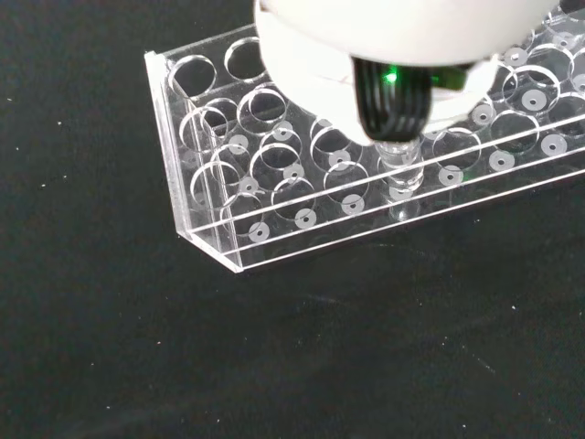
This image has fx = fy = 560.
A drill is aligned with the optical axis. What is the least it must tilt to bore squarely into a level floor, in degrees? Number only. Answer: 20
